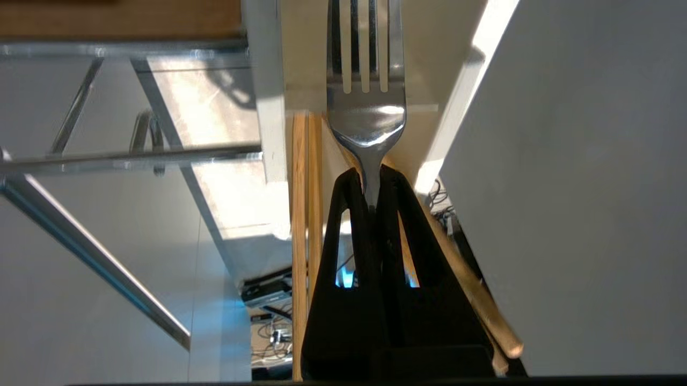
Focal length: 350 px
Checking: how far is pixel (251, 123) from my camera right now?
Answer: I'd estimate 834 mm.
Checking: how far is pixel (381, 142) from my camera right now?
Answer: I'd estimate 116 mm.
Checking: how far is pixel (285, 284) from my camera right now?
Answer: I'd estimate 1472 mm.
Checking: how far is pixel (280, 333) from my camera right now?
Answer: I'd estimate 1871 mm.
